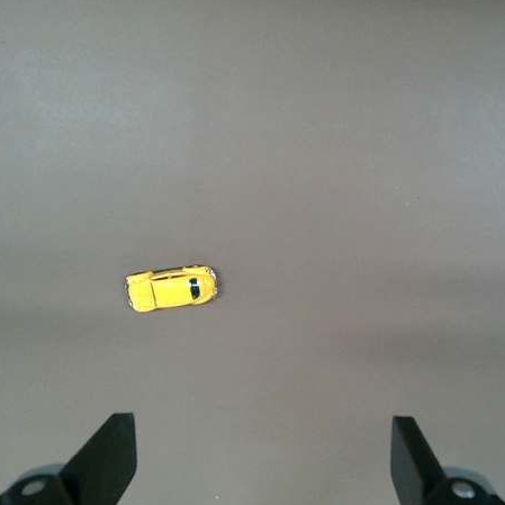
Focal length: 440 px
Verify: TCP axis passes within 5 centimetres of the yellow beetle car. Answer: no
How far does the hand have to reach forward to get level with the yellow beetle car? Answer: ~35.1 centimetres
